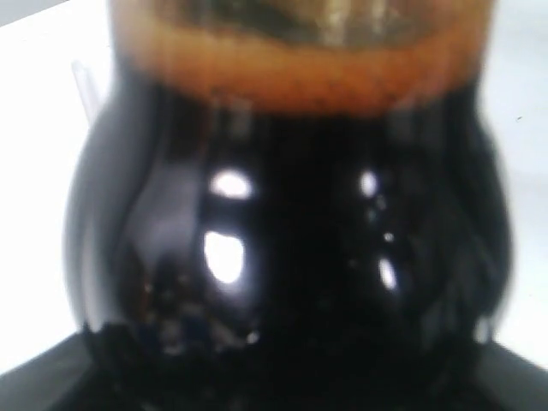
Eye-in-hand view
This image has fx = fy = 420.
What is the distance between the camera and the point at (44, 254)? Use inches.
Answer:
11.0
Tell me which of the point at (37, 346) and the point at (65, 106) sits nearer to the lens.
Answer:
point at (37, 346)
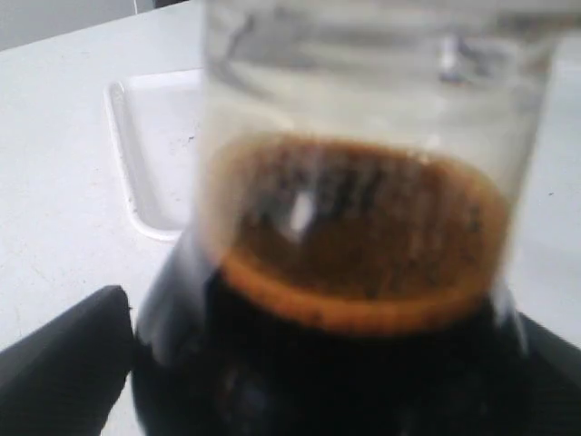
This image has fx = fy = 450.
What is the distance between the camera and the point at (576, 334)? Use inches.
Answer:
10.4
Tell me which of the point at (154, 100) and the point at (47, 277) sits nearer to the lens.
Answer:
point at (47, 277)
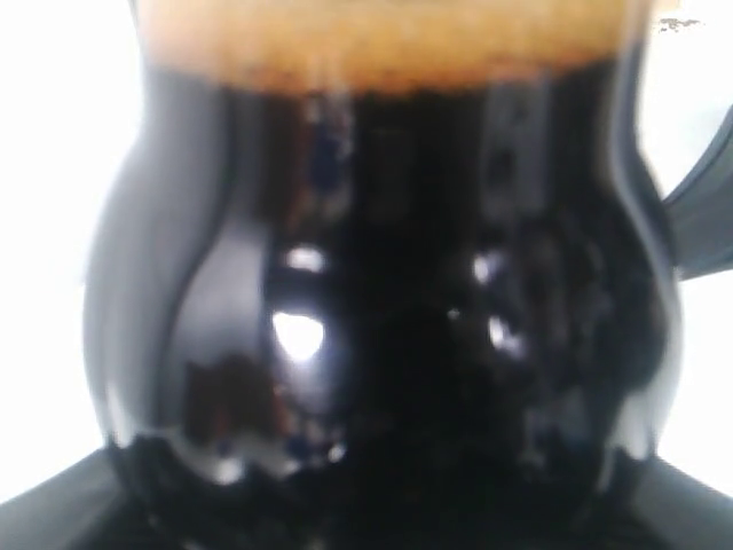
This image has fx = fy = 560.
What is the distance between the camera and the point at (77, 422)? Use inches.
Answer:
13.3
